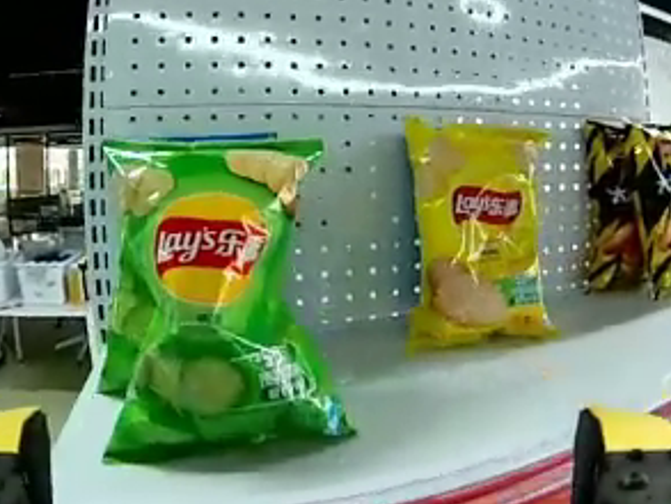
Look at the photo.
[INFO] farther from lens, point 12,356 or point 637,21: Point 12,356.
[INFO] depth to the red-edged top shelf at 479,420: 260 millimetres.
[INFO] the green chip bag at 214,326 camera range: 210 millimetres.
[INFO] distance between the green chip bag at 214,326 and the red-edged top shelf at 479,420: 160 millimetres.
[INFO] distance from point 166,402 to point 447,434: 147 millimetres.
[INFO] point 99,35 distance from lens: 372 millimetres.
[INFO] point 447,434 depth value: 248 millimetres.
